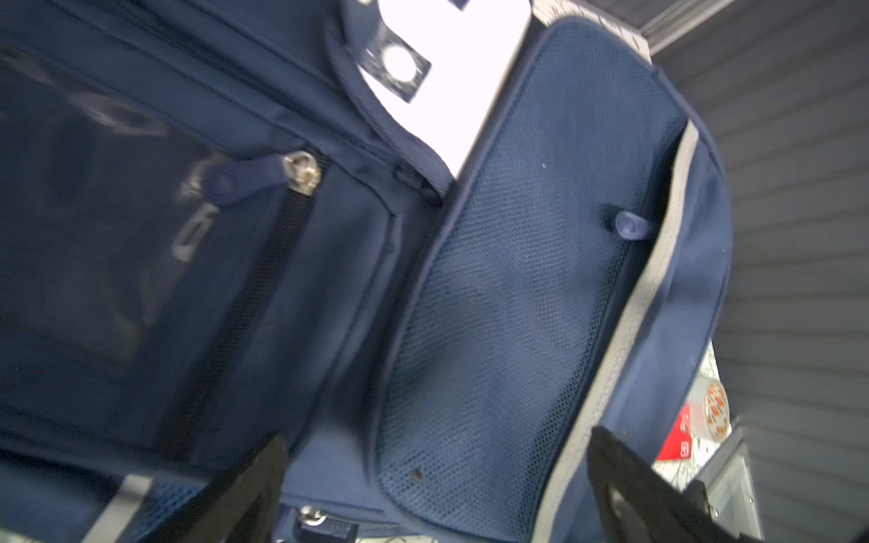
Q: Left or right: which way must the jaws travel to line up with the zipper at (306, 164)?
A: left
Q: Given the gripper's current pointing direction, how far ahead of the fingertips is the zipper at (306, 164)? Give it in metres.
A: 0.060 metres
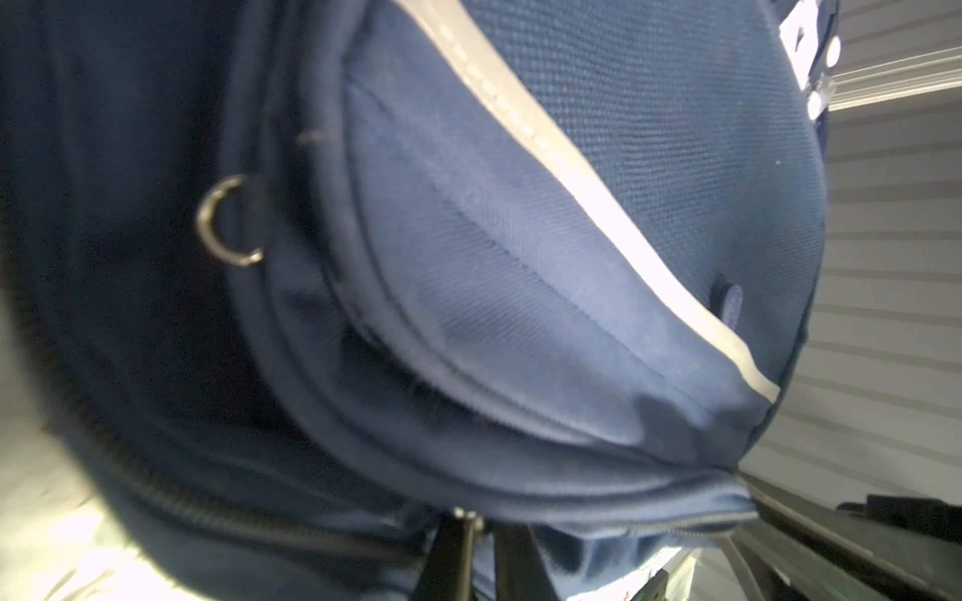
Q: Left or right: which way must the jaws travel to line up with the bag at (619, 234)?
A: right
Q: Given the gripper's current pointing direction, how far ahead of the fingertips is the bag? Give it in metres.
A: 0.018 metres
